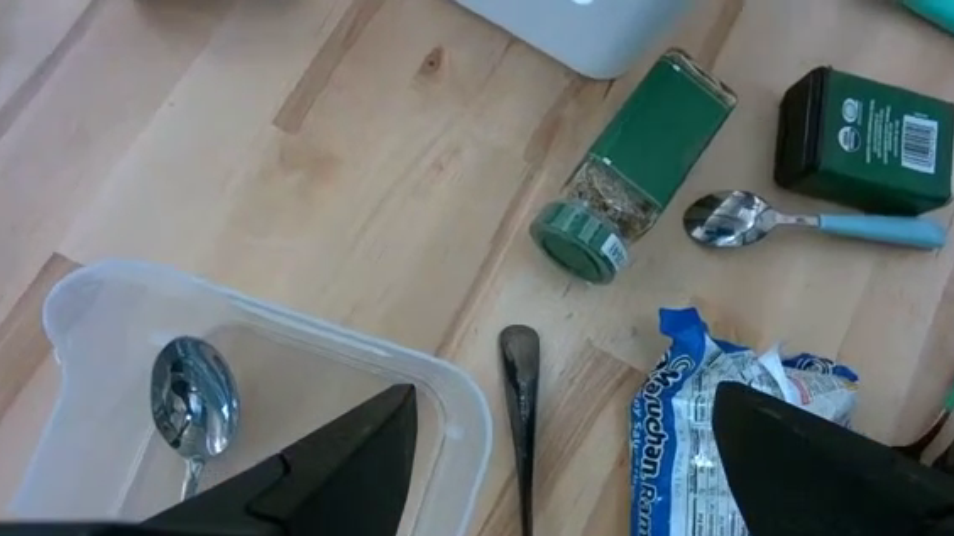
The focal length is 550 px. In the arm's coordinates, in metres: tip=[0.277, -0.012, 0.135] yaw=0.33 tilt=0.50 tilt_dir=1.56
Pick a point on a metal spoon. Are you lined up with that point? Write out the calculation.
Metal spoon: at (195, 391)
Going straight down, the gripper lands at: (482, 387)
Offset right in the picture: about -0.114 m
Offset up in the picture: about 0.000 m
Picture right, in the arm's axes = (cos(yaw), sin(yaw)) = (cos(0.33), sin(0.33)) = (0.946, 0.324)
Picture up, in the arm's axes = (-sin(yaw), cos(yaw)) = (-0.324, 0.946)
Move = offset right * picture right + offset up * picture up = -0.114 * (0.946, 0.324) + 0.000 * (-0.324, 0.946) = (-0.108, -0.037) m
Target = tip + move = (0.277, -0.012) + (-0.108, -0.037) = (0.169, -0.049) m
Length of the move = sqrt((-0.108)^2 + (-0.037)^2) = 0.114 m
Lined up (within 0.02 m)? 0.114 >= 0.02, so no
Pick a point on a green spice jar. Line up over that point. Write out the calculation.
Green spice jar: at (623, 185)
Going straight down, the gripper lands at: (482, 387)
Offset right in the picture: about 0.054 m
Offset up in the picture: about 0.087 m
Picture right, in the arm's axes = (cos(yaw), sin(yaw)) = (cos(0.33), sin(0.33)) = (0.946, 0.324)
Picture up, in the arm's axes = (-sin(yaw), cos(yaw)) = (-0.324, 0.946)
Move = offset right * picture right + offset up * picture up = 0.054 * (0.946, 0.324) + 0.087 * (-0.324, 0.946) = (0.023, 0.100) m
Target = tip + move = (0.277, -0.012) + (0.023, 0.100) = (0.300, 0.088) m
Length of the move = sqrt(0.023^2 + 0.100^2) = 0.103 m
Already lined up (within 0.02 m)? 0.103 >= 0.02, so no
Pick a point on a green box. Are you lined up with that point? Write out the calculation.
Green box: at (868, 134)
Going straight down, the gripper lands at: (482, 387)
Offset right in the picture: about 0.191 m
Offset up in the picture: about 0.127 m
Picture right, in the arm's axes = (cos(yaw), sin(yaw)) = (cos(0.33), sin(0.33)) = (0.946, 0.324)
Picture up, in the arm's axes = (-sin(yaw), cos(yaw)) = (-0.324, 0.946)
Move = offset right * picture right + offset up * picture up = 0.191 * (0.946, 0.324) + 0.127 * (-0.324, 0.946) = (0.140, 0.182) m
Target = tip + move = (0.277, -0.012) + (0.140, 0.182) = (0.417, 0.170) m
Length of the move = sqrt(0.140^2 + 0.182^2) = 0.230 m
Lined up (within 0.02 m)? 0.230 >= 0.02, so no
